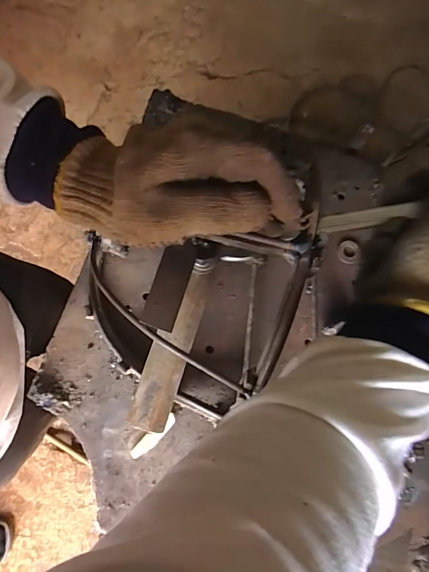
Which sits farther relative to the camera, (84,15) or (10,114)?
(84,15)

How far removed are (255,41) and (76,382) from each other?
1435 millimetres

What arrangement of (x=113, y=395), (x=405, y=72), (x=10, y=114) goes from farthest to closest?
(x=405, y=72), (x=113, y=395), (x=10, y=114)

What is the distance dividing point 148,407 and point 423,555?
0.296 m

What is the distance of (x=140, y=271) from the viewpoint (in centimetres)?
37.0

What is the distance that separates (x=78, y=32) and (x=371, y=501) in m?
1.670

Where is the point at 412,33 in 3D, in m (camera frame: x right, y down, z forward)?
(0.690, -0.882, 1.299)

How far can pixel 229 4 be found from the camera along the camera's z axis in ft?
4.564

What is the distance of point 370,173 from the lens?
15.78 inches

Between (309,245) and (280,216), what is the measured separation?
31 mm

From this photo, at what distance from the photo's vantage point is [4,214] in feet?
4.055

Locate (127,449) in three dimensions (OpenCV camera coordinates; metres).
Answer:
(-0.077, 0.146, 0.331)

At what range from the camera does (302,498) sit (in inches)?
6.66

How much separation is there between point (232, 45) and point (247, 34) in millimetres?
69

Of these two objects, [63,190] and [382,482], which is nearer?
[382,482]

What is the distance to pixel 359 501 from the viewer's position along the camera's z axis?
0.575ft

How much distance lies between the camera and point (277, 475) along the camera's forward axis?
0.179m

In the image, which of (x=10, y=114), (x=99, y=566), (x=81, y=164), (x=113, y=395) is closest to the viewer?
(x=99, y=566)

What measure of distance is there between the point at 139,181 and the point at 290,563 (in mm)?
199

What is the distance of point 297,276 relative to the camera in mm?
251

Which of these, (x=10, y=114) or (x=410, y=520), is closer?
(x=10, y=114)

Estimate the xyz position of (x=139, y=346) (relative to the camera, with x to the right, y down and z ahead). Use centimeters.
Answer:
(-7.0, 5.7, 35.0)

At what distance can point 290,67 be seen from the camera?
1.347 meters
